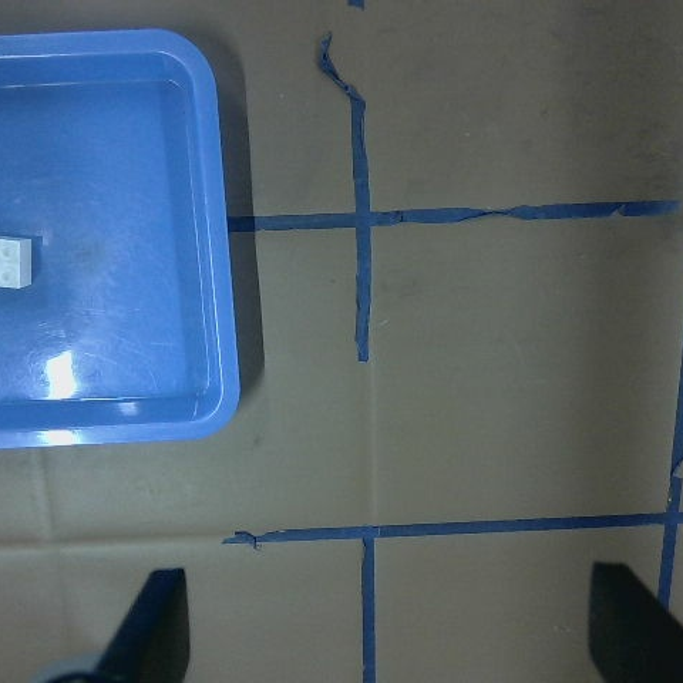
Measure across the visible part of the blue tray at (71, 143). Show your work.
Actual span ≈ 26.2 cm
Edges: (40, 36), (59, 444)
Span in pixels = √((59 − 40)² + (444 − 36)²) = 408 px
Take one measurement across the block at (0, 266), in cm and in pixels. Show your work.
Actual span ≈ 3.3 cm
Edges: (0, 236), (0, 286)
Span in pixels = 286 − 236 = 50 px
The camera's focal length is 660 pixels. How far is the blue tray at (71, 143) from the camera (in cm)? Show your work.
Depth = focal length × actual span ÷ span in pixels = 660 × 26.2 ÷ 408 = 42.4 cm
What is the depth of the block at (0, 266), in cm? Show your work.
Depth = focal length × actual span ÷ span in pixels = 660 × 3.3 ÷ 50 = 43.6 cm
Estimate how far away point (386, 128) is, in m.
0.441
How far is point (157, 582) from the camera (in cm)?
13.8
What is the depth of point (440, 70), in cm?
43.3
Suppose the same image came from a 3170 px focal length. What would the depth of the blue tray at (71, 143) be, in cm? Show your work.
Depth = focal length × actual span ÷ span in pixels = 3170 × 26.2 ÷ 408 = 203.6 cm
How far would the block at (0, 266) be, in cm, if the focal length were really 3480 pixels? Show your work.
Depth = focal length × actual span ÷ span in pixels = 3480 × 3.3 ÷ 50 = 229.7 cm
